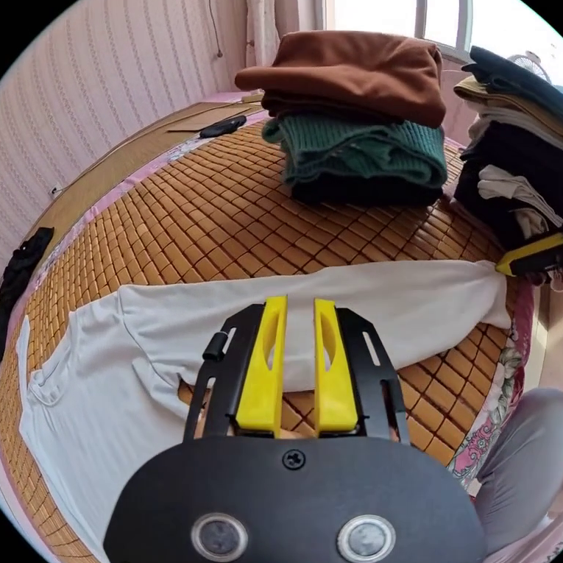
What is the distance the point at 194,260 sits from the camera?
0.31 m

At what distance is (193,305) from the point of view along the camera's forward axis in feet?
0.87

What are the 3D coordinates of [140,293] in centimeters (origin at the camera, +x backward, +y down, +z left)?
(-28.8, 1.5, 22.3)

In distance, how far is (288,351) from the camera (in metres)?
0.22

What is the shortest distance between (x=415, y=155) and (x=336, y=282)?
0.20 metres

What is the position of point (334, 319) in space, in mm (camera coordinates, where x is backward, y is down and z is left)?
(-100, 19, -26)

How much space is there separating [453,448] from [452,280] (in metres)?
0.22

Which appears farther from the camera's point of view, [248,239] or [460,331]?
[248,239]

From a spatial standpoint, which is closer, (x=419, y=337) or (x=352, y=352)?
(x=352, y=352)

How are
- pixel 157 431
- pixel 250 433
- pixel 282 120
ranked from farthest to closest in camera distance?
pixel 282 120
pixel 157 431
pixel 250 433

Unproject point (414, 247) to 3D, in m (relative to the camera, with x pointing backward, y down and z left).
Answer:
(-0.270, -0.055, -0.199)

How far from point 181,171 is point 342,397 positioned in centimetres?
63.1

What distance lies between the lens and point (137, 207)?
43.9 centimetres

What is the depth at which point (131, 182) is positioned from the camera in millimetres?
547

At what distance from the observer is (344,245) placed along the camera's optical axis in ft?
0.94

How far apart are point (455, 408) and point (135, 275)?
509 mm

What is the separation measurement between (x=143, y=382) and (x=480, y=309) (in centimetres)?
46.1

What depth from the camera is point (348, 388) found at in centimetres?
6.6

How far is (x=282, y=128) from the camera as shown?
0.890ft

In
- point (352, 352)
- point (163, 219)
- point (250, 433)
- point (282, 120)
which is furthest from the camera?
point (163, 219)

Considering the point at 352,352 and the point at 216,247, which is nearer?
the point at 352,352

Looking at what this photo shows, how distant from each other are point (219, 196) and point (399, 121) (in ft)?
1.11

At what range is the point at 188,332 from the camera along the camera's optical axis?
0.24 meters
